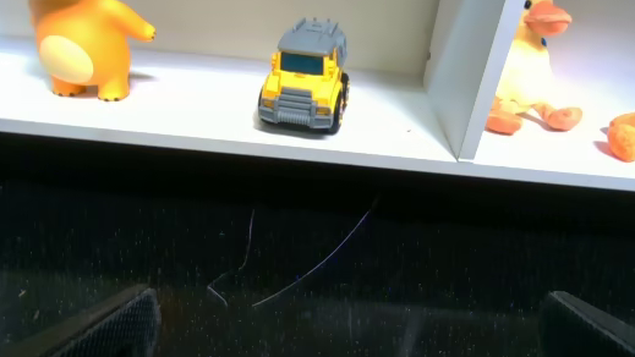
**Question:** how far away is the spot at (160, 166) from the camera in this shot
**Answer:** 43.1 cm

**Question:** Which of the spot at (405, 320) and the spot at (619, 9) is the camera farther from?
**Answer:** The spot at (619, 9)

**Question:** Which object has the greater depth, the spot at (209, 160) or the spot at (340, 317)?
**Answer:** The spot at (209, 160)

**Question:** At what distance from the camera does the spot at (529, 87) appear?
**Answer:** 33.8 cm

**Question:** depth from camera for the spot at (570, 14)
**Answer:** 36.9 cm

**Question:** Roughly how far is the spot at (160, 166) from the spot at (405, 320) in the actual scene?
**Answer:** 30.0 cm

